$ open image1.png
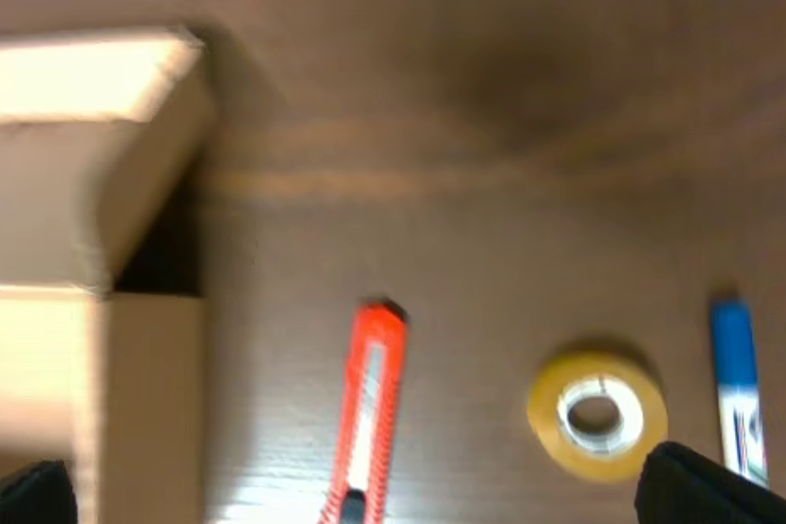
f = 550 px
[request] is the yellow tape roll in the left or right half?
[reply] right
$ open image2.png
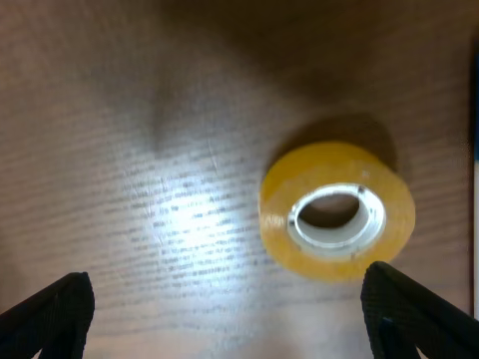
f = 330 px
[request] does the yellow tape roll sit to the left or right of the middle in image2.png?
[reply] right
